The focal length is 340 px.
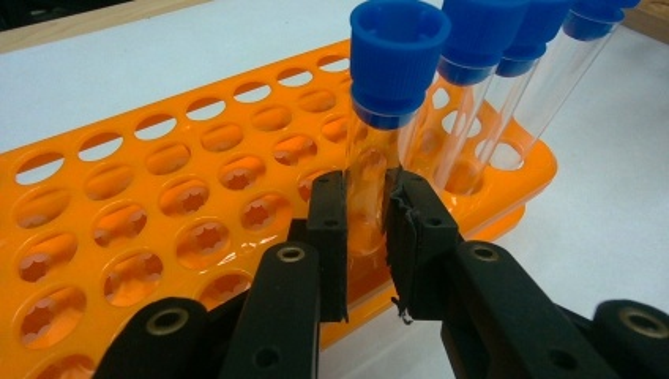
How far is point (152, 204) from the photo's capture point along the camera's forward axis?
12.2 centimetres

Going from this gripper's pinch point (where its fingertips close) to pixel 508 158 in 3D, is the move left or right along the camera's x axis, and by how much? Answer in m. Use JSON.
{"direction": "right", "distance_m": 0.056}

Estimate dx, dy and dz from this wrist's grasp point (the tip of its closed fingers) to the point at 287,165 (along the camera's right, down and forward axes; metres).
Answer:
(-0.028, -0.017, 0.023)

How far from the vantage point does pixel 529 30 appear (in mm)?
65

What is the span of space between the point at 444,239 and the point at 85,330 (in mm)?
101

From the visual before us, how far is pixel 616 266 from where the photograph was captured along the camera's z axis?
0.512 feet

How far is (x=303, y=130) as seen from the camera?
14.4 centimetres

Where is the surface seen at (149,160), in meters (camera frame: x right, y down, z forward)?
(-0.074, -0.012, 0.137)

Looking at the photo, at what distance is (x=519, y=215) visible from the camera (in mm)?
146

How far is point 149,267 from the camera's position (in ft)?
0.367

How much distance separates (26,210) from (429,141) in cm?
14.2

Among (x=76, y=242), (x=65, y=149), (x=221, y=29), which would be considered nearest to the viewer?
(x=76, y=242)

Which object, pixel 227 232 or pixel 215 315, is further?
pixel 227 232

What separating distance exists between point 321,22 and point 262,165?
21.3 cm

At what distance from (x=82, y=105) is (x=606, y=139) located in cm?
34.1

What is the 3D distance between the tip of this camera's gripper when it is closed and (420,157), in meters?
0.034

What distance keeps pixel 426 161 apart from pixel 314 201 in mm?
30

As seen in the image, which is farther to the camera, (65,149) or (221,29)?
(221,29)

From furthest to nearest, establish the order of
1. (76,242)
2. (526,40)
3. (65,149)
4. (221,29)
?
(221,29), (65,149), (76,242), (526,40)

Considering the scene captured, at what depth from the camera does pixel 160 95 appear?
0.239 meters

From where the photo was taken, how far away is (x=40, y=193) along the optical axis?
127 mm

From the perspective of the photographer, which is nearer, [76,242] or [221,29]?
[76,242]

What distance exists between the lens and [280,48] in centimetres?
27.4

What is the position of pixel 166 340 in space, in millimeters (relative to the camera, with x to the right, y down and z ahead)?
(-27, 24, 54)

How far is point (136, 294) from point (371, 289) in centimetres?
7.4

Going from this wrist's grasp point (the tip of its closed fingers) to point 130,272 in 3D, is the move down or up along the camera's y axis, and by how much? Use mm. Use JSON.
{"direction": "down", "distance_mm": 19}

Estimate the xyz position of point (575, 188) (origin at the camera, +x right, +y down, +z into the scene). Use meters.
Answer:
(0.130, -0.001, 0.184)
